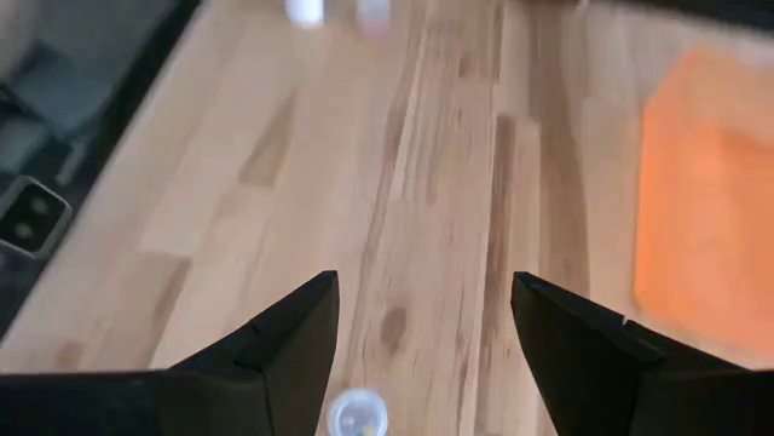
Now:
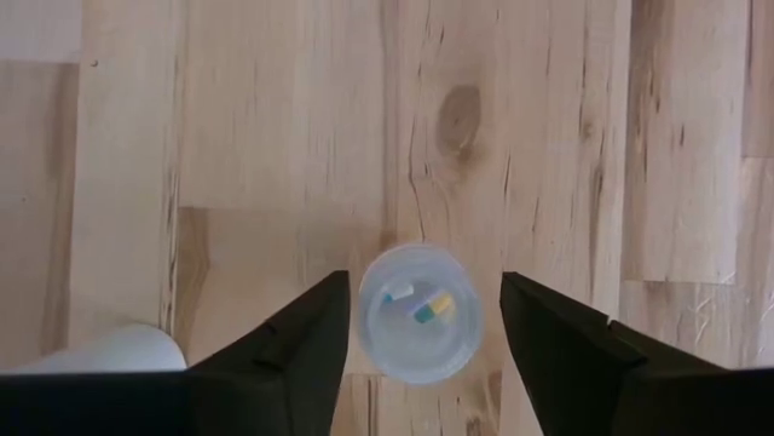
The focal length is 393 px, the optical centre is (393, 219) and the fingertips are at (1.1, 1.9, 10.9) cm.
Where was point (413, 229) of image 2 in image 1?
[359, 381]
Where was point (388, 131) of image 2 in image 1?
[355, 325]
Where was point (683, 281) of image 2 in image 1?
out of view
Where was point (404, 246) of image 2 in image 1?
[353, 389]
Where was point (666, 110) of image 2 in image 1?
[501, 336]
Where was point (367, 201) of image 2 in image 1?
[337, 361]
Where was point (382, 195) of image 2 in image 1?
[346, 359]
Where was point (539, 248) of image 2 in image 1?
[430, 408]
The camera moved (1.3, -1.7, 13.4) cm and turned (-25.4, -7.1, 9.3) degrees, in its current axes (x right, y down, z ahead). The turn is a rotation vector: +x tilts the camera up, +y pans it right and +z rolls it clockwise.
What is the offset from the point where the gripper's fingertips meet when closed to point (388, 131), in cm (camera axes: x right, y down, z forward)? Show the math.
Match in image 1: (355, 325)
Lens distortion: small
Without the rotation = (355, 325) rotated by (25.4, 7.1, -9.3) degrees = (408, 149)
Shift in x = 408 − 388 = 20 px
Pixels from centre = 408 − 393 = 15 px
Depth = (focal length × move right − pixels from centre × move ahead) ÷ shift = (393 × 1.3 − 15 × 13.4) ÷ 20 = (510.9 − 201) ÷ 20 = 309.9 ÷ 20 = 15.5 cm
Right of the camera = (x − centre x) × depth ÷ focal length = (388 − 393) × 15.5 ÷ 393 = -0.2 cm
Down from the camera = (y − centre y) × depth ÷ focal length = (131 − 219) × 15.5 ÷ 393 = -3.5 cm
From the fingertips = (right, down, depth) − fingertips = (-0.2, -3.5, 15.5) − (1.1, 1.9, 10.9) = (-1.3, -5.4, 4.6) cm
If I closed now, would that point be between the fingertips? no
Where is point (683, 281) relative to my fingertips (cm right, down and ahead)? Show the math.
Match in image 1: out of view, so can't triangulate
Depth by eye ≈ 14.9 cm
Right of the camera ≈ 11.2 cm
Down from the camera ≈ 2.4 cm
From the fingertips = (right, down, depth) − fingertips = (11.2, 2.4, 14.9) − (1.1, 1.9, 10.9) = (10.1, 0.5, 4.0) cm
If I closed now, would that point be between the fingertips? no
